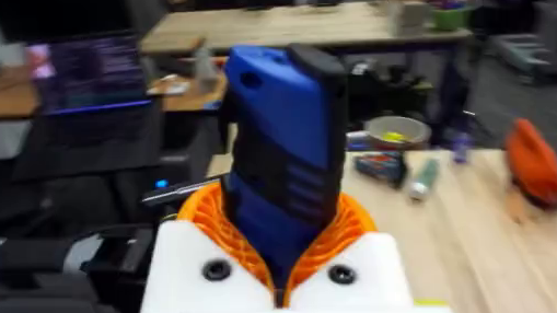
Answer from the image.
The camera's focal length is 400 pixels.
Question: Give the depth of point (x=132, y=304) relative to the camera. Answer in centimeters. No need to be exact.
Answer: roughly 44 centimeters

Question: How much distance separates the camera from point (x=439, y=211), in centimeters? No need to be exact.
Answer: roughly 79 centimeters

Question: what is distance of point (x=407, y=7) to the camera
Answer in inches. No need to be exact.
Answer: roughly 81 inches

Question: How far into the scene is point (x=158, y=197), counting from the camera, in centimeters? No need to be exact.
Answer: roughly 36 centimeters

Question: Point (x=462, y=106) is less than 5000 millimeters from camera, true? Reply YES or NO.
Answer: YES

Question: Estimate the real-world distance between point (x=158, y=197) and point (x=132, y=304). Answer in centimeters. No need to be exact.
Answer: roughly 16 centimeters

